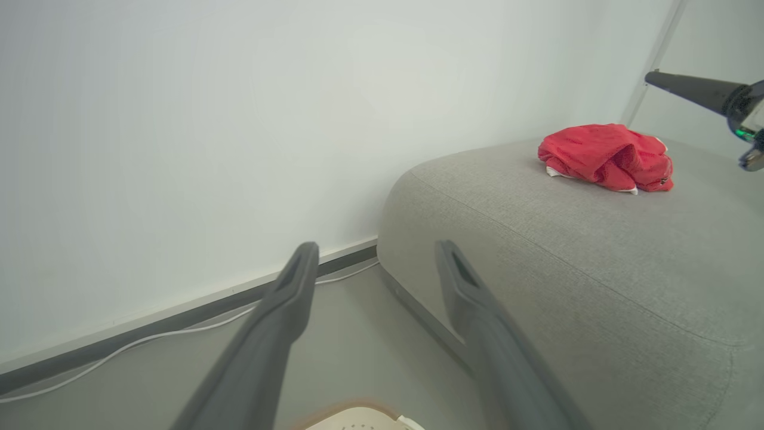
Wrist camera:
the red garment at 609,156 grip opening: 9.8 cm
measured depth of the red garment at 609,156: 43.0 cm
